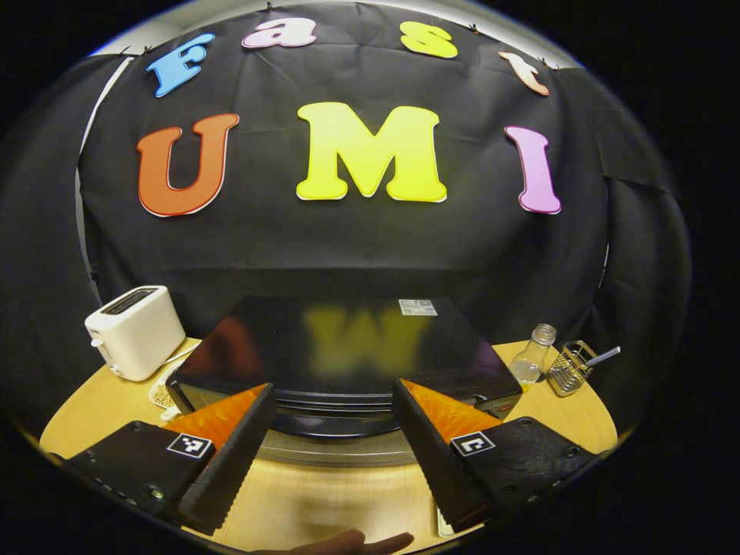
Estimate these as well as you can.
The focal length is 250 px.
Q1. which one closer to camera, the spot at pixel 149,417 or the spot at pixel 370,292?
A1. The spot at pixel 149,417

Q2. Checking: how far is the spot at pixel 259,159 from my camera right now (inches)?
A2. 16.8 inches

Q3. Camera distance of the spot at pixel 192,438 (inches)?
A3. 2.1 inches

